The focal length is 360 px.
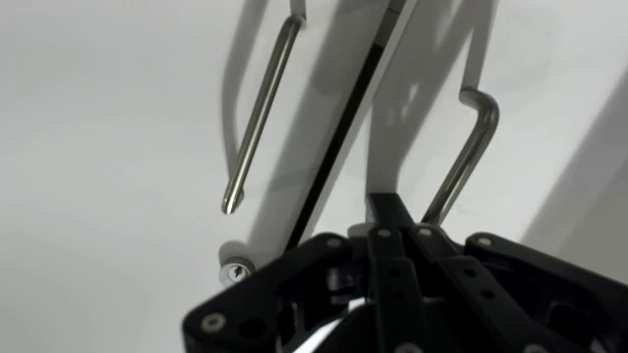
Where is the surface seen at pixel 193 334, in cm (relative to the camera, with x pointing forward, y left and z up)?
(8.0, 2.7, -3.5)

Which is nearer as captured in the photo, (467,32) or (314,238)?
(314,238)

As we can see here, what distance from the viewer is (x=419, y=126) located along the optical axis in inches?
6.66

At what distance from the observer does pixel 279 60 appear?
0.571 ft

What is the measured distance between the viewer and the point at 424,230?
12.8 centimetres

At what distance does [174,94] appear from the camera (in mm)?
196

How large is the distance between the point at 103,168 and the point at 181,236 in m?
0.061

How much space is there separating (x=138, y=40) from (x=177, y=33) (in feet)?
0.072

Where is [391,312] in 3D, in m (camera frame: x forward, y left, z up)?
(0.081, -0.017, -0.030)

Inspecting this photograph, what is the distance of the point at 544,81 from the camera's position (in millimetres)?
162

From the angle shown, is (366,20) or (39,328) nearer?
(366,20)

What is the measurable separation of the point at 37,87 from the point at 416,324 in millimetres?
231

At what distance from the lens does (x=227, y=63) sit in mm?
189

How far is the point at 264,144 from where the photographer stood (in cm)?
20.0

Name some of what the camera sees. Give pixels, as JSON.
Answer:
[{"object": "bar handle", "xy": [458, 166]}, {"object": "ajar door", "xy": [549, 63]}, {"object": "lock", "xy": [236, 272]}]

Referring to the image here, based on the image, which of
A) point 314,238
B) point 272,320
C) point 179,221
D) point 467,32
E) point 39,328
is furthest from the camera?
point 39,328

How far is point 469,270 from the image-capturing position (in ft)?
0.323

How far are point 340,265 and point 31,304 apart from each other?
257 millimetres
